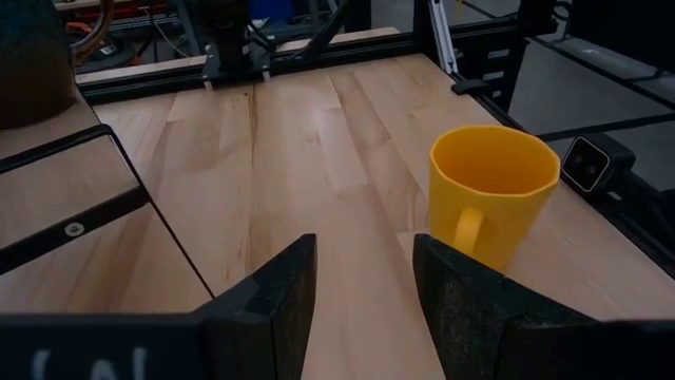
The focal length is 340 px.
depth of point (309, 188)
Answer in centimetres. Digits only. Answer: 38.5
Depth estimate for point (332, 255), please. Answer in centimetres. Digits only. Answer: 31.1
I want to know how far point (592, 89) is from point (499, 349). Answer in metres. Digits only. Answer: 2.802
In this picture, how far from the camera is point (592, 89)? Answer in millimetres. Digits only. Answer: 2225
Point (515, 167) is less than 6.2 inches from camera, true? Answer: no
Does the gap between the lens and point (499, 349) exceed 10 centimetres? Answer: no
